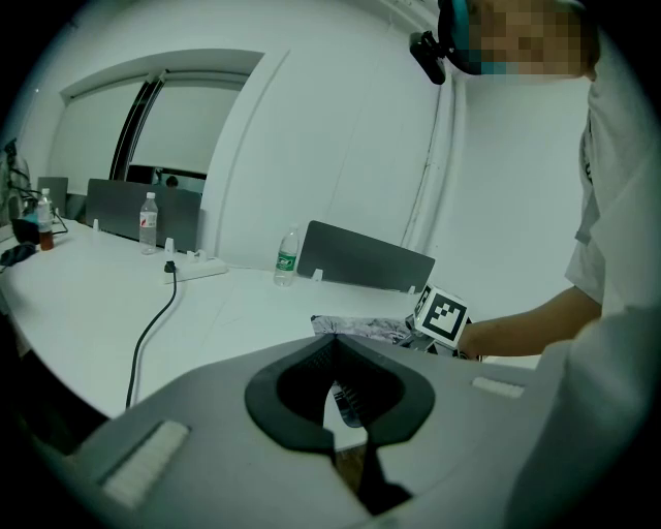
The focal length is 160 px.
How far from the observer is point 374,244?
708 millimetres

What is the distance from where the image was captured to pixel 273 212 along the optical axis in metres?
0.651

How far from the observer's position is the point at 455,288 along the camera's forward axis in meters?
0.888

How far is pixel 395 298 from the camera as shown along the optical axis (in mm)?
766

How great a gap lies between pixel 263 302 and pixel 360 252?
461 mm

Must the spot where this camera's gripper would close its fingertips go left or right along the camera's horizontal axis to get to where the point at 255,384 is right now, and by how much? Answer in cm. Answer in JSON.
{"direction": "left", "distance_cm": 3.8}

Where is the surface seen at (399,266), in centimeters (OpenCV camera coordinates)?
(35.4, 3.2, 79.5)

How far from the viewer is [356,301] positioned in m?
0.608

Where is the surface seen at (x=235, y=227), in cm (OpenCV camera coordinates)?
(-42.9, -14.4, 61.8)

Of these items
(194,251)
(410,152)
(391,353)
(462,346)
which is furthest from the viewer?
(410,152)

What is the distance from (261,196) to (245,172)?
13.1 cm

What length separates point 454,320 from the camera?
17.3 centimetres

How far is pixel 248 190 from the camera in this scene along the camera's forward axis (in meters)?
0.589

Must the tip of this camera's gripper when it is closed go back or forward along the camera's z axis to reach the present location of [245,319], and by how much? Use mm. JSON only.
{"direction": "forward", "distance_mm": 213}

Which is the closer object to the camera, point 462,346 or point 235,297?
point 462,346

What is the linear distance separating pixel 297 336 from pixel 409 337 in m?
0.236

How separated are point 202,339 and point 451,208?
131.8 centimetres

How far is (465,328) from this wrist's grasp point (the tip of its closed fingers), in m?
0.223

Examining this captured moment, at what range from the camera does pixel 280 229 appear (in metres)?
0.684

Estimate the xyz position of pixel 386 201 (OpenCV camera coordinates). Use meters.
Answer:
(0.298, -0.323, 0.807)

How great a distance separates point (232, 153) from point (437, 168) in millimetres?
1072

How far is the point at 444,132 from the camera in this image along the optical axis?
714 millimetres

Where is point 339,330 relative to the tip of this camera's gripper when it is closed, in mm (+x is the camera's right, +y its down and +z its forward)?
(9, 136, 289)

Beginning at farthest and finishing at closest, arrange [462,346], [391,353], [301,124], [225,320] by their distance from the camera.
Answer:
1. [301,124]
2. [225,320]
3. [462,346]
4. [391,353]

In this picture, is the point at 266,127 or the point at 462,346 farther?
the point at 266,127

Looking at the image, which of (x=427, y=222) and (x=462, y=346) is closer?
(x=462, y=346)

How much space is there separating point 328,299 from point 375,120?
91.9 centimetres
